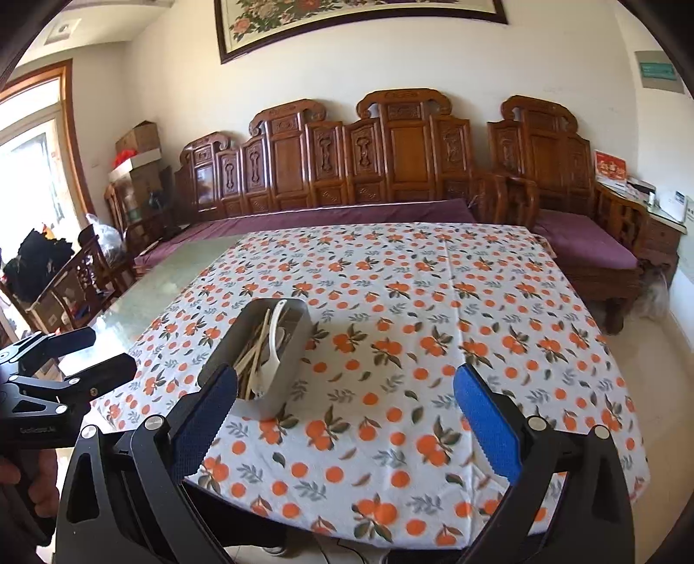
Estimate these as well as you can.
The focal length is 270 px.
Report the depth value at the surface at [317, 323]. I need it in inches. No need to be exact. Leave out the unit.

19

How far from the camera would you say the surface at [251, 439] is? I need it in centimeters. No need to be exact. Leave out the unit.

30

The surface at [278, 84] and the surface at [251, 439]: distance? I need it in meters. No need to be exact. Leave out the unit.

1.77

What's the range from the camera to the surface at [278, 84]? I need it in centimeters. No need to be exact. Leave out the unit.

124

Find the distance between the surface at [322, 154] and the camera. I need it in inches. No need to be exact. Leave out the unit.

54

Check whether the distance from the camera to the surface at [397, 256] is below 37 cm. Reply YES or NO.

NO

